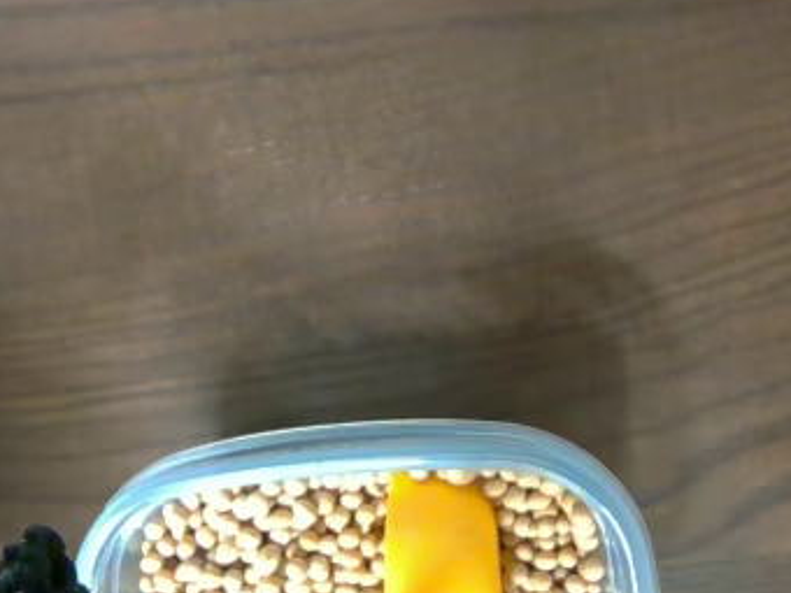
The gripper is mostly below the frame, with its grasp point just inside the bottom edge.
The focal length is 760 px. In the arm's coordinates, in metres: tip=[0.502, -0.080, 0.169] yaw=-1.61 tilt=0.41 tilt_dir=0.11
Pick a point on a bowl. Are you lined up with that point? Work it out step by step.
Bowl: pixel (408, 445)
Where the gripper would land: (458, 423)
Gap right in the picture ≈ -0.014 m
Gap up in the picture ≈ -0.006 m
Picture right, in the arm's axes = (cos(yaw), sin(yaw)) = (cos(-1.61), sin(-1.61)) = (-0.039, -0.999)
Picture up, in the arm's axes = (-sin(yaw), cos(yaw)) = (0.999, -0.039)
Move = gap right × picture right + gap up × picture up = -0.014 × (-0.039, -0.999) + (-0.006) × (0.999, -0.039) = (-0.005, 0.014) m
Target = tip + move = (0.502, -0.080) + (-0.005, 0.014) = (0.497, -0.066) m
Distance to move = √((-0.005)² + 0.014²) = 0.015 m
Lined up (within 0.02 m)? 0.015 < 0.02, so yes
